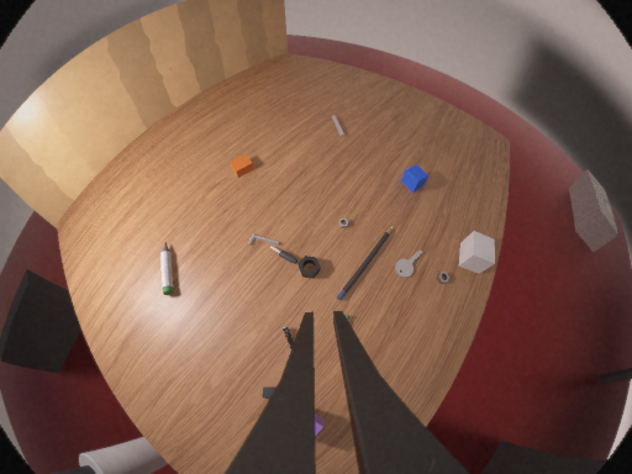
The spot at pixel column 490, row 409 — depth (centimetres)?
80.9 centimetres.
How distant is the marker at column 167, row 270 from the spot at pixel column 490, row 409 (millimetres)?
1705 millimetres.
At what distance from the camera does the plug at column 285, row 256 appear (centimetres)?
30.4 centimetres.
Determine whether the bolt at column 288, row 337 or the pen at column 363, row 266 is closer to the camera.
The bolt.
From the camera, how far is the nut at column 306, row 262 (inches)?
11.9 inches.
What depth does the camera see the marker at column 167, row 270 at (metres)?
0.286 metres.
